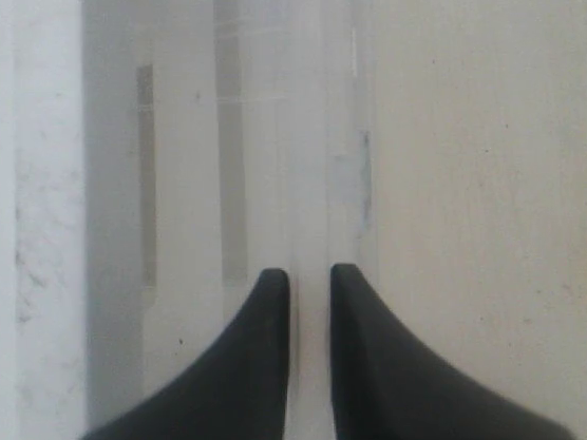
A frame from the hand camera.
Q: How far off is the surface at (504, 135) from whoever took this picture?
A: Roughly 30.3 cm.
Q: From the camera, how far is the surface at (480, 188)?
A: Around 30.7 cm.
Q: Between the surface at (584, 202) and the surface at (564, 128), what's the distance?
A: roughly 4.3 cm
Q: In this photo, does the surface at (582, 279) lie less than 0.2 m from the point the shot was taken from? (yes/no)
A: No
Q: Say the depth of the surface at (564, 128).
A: I'd say 29.1 cm.
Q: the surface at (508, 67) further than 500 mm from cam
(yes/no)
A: No
